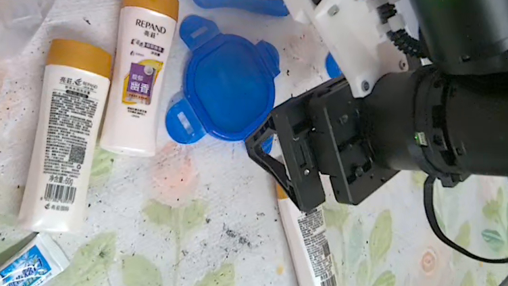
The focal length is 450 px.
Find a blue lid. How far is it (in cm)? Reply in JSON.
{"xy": [223, 105], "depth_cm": 37.2}
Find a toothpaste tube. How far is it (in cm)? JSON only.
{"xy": [39, 260], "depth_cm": 29.2}
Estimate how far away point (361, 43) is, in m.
0.28
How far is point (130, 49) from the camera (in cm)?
33.2
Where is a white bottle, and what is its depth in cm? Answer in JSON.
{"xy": [75, 80], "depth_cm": 30.6}
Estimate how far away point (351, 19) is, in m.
0.28
